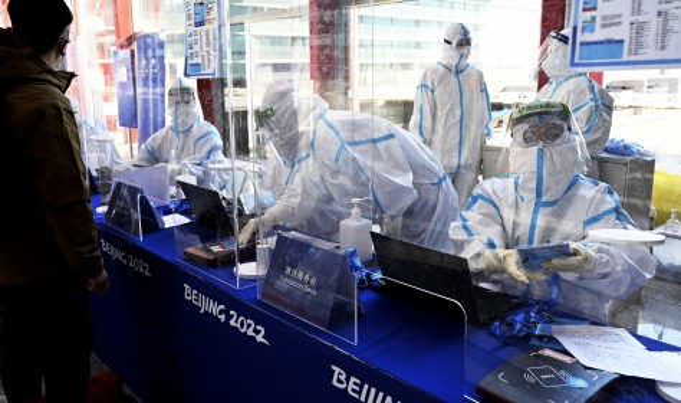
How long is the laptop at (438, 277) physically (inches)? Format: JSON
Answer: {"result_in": 15.4}
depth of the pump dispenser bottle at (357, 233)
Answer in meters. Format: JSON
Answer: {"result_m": 2.407}
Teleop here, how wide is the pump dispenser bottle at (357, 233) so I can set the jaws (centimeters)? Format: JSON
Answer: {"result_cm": 9.4}
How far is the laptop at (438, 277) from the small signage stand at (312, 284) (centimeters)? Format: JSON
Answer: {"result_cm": 34.7}
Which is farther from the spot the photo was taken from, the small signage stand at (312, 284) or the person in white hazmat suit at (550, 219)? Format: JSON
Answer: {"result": "person in white hazmat suit"}
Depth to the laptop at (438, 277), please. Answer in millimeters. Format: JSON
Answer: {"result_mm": 1970}
